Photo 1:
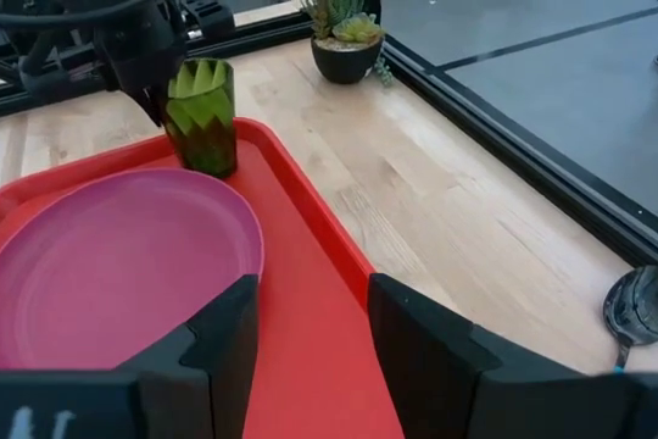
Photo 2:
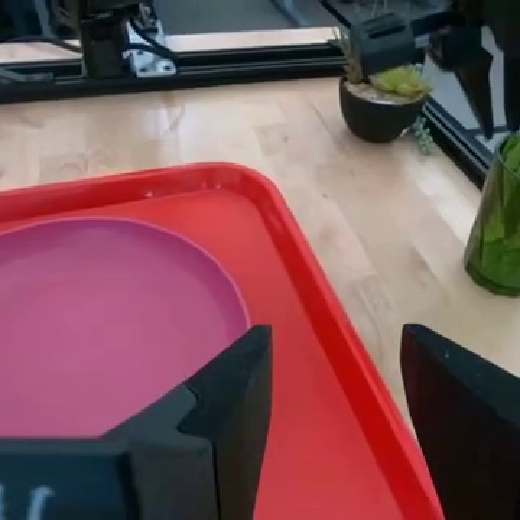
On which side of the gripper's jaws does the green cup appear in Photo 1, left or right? left
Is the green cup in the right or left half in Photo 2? right
